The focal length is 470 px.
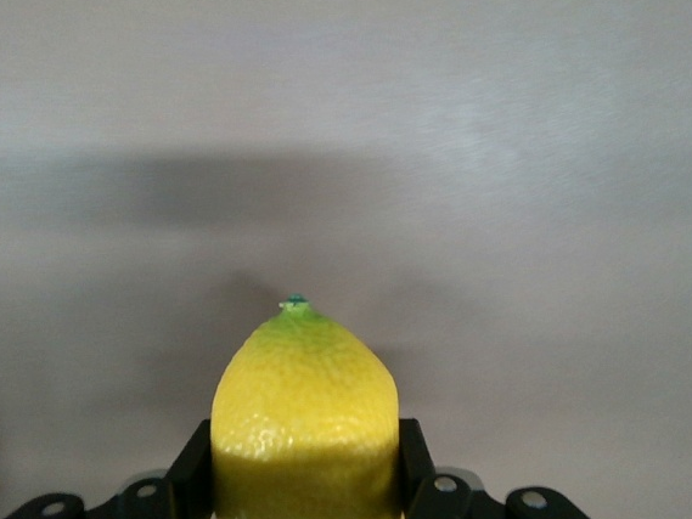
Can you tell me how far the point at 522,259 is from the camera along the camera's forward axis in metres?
0.21

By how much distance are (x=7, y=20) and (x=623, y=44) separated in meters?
0.25

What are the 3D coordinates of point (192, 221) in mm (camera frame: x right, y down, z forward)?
(-67, -17, 206)

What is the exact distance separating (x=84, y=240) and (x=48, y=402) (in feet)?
0.28

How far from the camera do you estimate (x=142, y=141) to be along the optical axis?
19.9 cm

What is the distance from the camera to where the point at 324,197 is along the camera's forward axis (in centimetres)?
20.3

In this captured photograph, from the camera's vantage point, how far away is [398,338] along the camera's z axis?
21.6 centimetres

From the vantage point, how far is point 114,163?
20.1 cm

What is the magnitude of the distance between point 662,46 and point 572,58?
0.04 m

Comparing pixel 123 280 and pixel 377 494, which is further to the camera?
pixel 123 280

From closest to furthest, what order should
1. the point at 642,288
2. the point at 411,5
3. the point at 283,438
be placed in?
1. the point at 283,438
2. the point at 411,5
3. the point at 642,288

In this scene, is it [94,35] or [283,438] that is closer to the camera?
[283,438]

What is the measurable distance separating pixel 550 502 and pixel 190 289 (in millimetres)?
164

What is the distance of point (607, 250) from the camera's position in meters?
0.21

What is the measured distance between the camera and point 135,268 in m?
0.21

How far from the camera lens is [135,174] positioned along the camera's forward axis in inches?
7.94

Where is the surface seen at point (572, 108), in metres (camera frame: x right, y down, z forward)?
(0.093, -0.062, 0.194)

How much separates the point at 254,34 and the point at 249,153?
0.155 feet

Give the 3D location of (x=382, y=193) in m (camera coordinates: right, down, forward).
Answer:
(0.016, -0.028, 0.203)

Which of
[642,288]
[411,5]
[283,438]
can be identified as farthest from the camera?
[642,288]

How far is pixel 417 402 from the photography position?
22.3 centimetres

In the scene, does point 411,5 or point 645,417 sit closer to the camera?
point 411,5

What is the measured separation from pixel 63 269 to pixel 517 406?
0.22 meters
